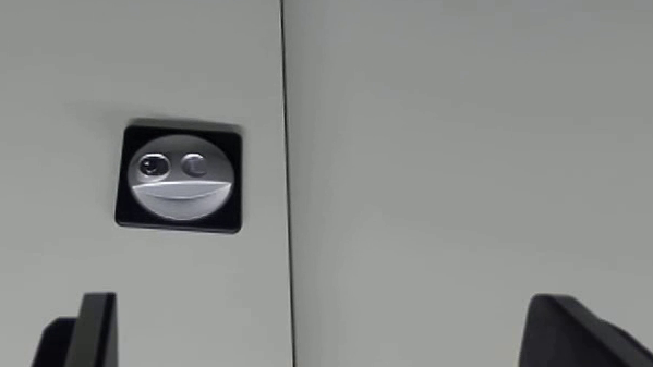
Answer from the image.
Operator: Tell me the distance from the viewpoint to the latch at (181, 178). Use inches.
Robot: 20.0 in
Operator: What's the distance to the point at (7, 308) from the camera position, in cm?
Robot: 44.0 cm
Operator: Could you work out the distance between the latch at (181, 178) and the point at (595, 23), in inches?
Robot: 17.7 in
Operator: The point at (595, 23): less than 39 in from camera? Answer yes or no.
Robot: yes
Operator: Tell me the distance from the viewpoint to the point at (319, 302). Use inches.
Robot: 20.5 in
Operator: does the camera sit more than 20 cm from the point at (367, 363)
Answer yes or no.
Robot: yes
